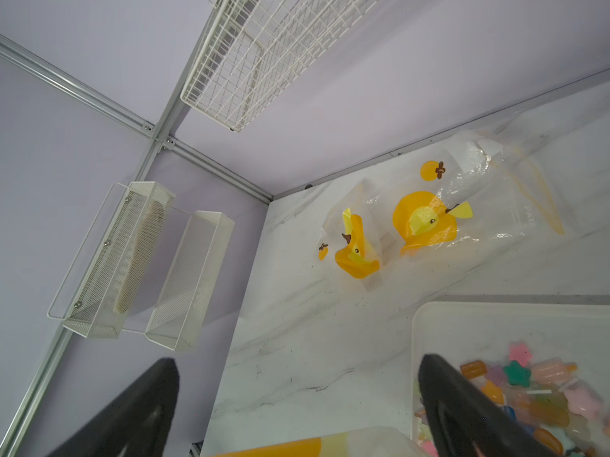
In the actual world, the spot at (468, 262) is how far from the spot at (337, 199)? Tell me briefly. About 0.325 m apart.
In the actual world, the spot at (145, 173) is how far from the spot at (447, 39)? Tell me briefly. About 0.719 m apart.
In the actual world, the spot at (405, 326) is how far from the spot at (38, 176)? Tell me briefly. About 0.812 m apart.
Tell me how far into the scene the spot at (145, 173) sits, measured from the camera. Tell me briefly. 0.687 m or so.
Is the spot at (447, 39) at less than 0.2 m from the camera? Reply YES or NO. NO
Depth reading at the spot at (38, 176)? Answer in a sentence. The depth is 0.561 m.
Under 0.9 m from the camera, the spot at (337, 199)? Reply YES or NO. YES
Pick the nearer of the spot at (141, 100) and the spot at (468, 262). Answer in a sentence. The spot at (468, 262) is nearer.
